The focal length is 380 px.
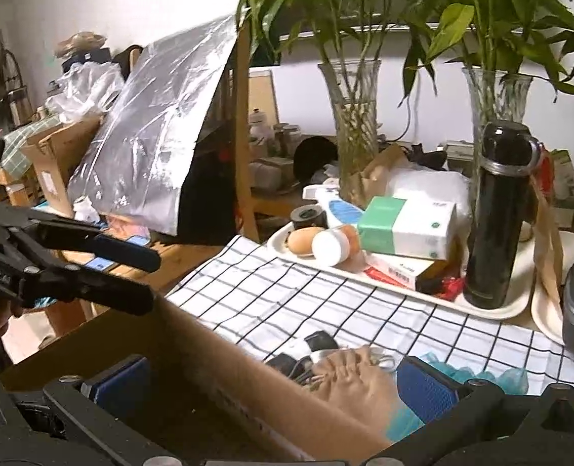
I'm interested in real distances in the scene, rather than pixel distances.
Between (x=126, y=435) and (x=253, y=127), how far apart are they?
4.564 ft

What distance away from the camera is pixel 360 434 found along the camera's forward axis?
16.3 centimetres

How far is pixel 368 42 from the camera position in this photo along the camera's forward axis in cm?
55.0

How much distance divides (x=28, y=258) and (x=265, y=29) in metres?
0.500

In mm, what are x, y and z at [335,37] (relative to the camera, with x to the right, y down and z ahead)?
(81, -328, 571)

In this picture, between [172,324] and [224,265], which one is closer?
[172,324]

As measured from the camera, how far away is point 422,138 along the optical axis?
112.3 centimetres

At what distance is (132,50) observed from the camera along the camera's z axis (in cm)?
109.6

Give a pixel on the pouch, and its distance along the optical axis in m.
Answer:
(357, 381), 0.344 m

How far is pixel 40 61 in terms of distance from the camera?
2.405 m

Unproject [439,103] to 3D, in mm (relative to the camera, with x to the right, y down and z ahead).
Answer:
(463, -402, 1047)

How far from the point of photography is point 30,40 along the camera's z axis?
2403mm

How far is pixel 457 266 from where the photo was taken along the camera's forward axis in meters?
0.511

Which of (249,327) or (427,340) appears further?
(249,327)

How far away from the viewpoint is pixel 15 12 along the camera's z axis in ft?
7.927

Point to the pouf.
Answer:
(503, 379)

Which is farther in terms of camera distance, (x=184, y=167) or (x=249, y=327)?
(x=184, y=167)

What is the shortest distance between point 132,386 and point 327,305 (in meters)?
0.419

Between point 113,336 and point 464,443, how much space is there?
11.35 inches
